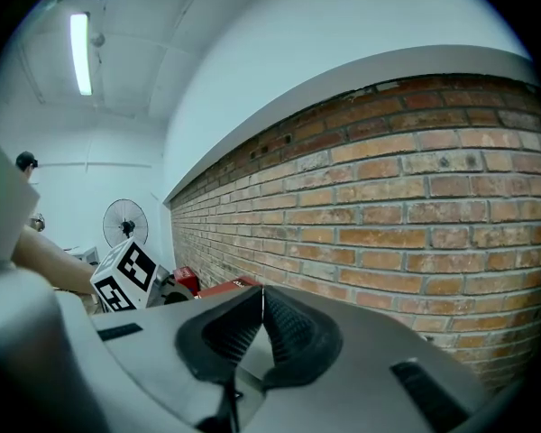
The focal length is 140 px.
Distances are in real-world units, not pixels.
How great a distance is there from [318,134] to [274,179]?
22.4cm

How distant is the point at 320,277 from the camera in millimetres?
397

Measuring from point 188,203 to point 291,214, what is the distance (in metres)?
1.19

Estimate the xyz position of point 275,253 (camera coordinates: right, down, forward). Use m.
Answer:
(0.019, 0.145, 0.517)

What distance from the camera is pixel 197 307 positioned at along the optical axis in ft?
0.22

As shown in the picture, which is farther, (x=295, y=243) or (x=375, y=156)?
(x=295, y=243)

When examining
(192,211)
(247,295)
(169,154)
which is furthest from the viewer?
(169,154)

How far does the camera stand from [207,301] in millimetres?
76

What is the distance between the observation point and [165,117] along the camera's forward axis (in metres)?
1.84

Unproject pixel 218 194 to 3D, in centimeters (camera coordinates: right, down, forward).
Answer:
(-32.2, -13.6, 80.5)

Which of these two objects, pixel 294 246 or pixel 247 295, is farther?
pixel 294 246

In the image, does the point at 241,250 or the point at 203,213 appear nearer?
the point at 241,250

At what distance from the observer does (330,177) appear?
0.37 meters

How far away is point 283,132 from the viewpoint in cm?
46.7

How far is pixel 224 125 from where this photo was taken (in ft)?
1.58

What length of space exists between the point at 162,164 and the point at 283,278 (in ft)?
8.88

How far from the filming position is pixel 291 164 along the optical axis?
45.5cm

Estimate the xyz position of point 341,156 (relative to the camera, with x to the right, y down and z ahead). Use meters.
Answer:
(0.201, -0.168, 0.342)

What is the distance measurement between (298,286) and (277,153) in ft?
1.63

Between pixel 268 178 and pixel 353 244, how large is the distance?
38.0cm

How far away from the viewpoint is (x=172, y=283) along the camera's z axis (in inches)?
7.84

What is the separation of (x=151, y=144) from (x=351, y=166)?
2.99m

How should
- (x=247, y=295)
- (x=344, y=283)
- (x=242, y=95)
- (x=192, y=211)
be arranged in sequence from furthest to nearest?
(x=192, y=211), (x=242, y=95), (x=344, y=283), (x=247, y=295)
